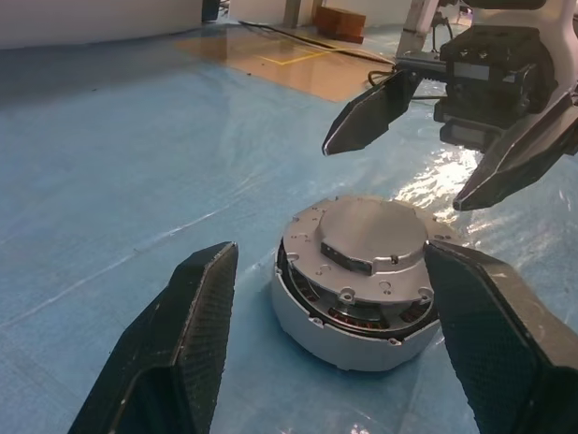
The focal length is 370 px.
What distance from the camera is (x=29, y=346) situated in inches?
6.82

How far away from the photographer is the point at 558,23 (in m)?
0.173

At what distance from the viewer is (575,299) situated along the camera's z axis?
0.810 ft

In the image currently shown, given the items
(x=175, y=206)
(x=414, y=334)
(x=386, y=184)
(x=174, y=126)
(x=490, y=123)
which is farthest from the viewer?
(x=174, y=126)

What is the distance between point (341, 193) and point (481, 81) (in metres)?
0.161

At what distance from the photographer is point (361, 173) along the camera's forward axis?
370 mm

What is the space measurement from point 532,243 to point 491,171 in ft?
0.616

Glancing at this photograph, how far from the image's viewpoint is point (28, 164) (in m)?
0.303

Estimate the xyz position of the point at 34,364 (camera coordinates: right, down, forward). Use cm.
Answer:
(-11.8, 6.8, 16.6)

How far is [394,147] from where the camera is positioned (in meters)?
0.434

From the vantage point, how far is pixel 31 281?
0.674ft

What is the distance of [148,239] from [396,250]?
16.2cm

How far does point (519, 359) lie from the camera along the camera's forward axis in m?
0.063

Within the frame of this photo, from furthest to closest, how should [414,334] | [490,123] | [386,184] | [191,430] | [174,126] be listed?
[174,126] > [386,184] > [490,123] > [414,334] > [191,430]

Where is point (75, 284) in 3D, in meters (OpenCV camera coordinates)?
(-0.122, 0.039, 0.207)

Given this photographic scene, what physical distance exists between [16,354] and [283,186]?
222 mm

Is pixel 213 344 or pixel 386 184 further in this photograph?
pixel 386 184

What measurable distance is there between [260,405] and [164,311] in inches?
4.57

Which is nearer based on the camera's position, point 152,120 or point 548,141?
point 548,141

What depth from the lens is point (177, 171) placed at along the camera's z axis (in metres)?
0.325

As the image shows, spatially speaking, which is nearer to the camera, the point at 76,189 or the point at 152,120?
the point at 76,189

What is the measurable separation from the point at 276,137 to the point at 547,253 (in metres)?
0.283

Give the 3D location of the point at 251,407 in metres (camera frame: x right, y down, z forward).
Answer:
(-0.017, 0.086, 0.163)
